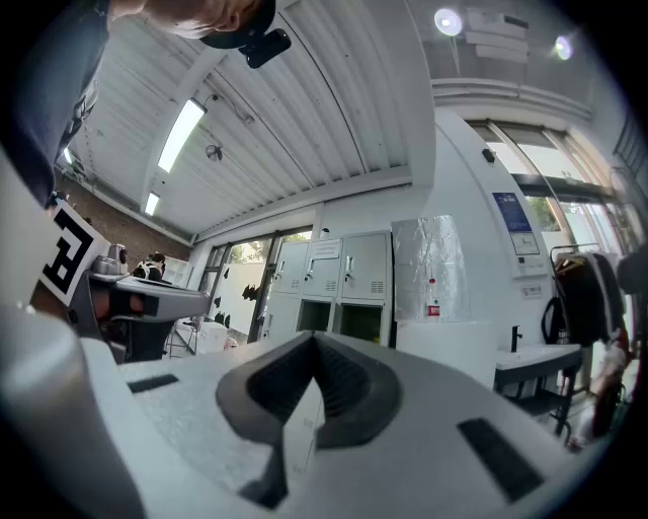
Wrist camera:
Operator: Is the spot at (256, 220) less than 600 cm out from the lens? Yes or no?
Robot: yes
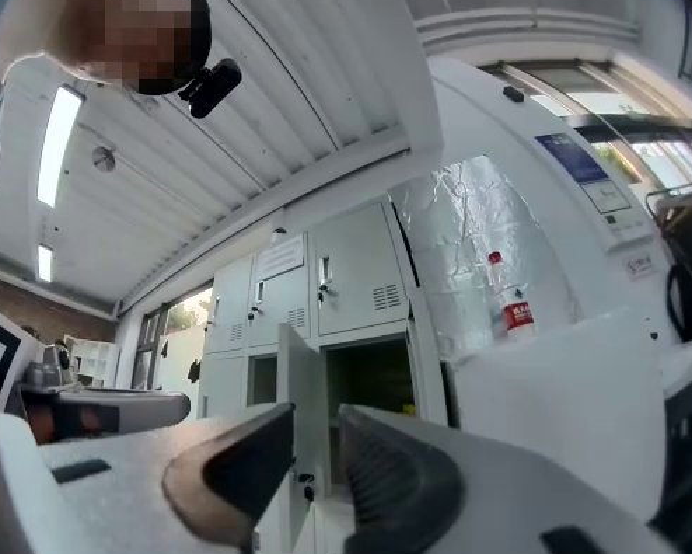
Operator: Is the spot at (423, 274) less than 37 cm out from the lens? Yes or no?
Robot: no
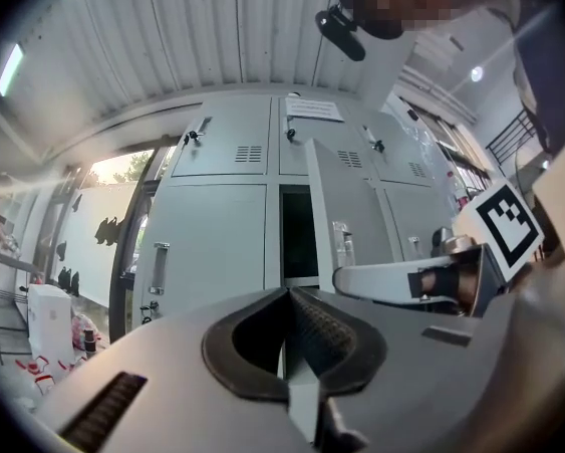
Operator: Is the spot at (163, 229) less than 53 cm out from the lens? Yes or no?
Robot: yes
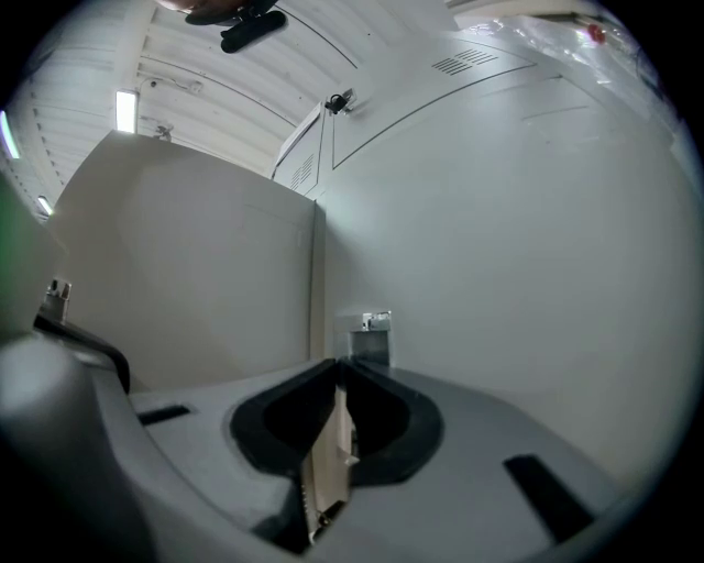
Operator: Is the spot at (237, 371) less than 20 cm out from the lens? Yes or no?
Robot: yes
